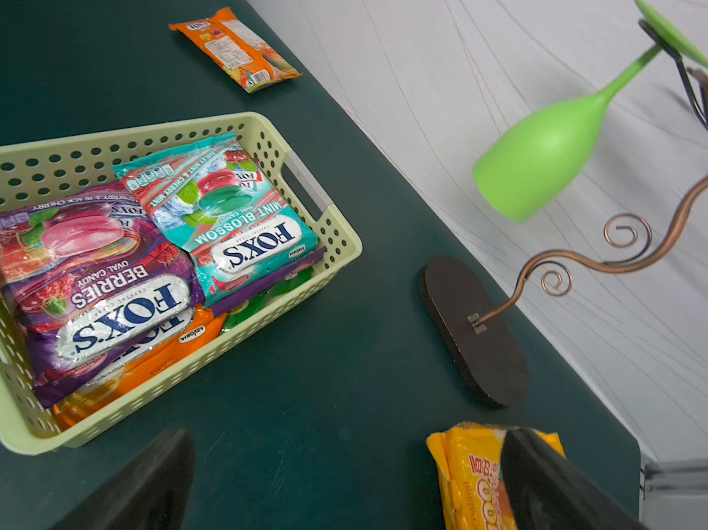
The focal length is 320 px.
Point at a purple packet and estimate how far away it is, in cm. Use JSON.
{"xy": [89, 276], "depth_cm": 25.5}
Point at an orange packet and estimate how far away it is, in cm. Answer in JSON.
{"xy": [237, 49], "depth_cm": 55.5}
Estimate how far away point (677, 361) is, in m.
0.47
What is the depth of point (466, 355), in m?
0.44
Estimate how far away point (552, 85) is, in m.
0.44
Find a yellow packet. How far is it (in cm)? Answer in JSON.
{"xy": [465, 448], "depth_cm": 33.5}
